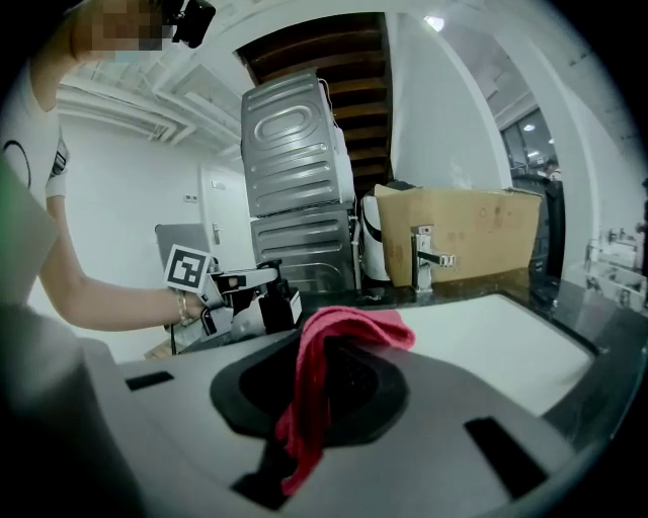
how far behind the dispenser located at (x=275, y=305), depth-wise, is the spot at pixel (x=247, y=177)?
Options: 41 cm | 71 cm
Answer:
41 cm
In this picture, how far from the camera is the spot at pixel (x=249, y=250)?
Options: 152 cm | 282 cm
Answer:
282 cm
Is the spot at pixel (x=442, y=358) or is the spot at pixel (x=316, y=147) the farther one from the camera?
Options: the spot at pixel (x=316, y=147) | the spot at pixel (x=442, y=358)
Answer:
the spot at pixel (x=316, y=147)
What's the distance from my viewpoint to the spot at pixel (x=311, y=297)?
Options: 44 cm | 188 cm | 389 cm | 91 cm
Answer:
44 cm
Range to the spot at pixel (x=401, y=130)?
Options: 130 cm | 44 cm | 76 cm
Answer:
130 cm
The spot at pixel (x=422, y=221) closer than 95 cm to the lens?
Options: Yes | No
Answer:
Yes
How far are the spot at pixel (x=247, y=177) and the dispenser located at (x=275, y=305) from each other?
Options: 143 cm | 283 cm | 72 cm
Answer:
72 cm
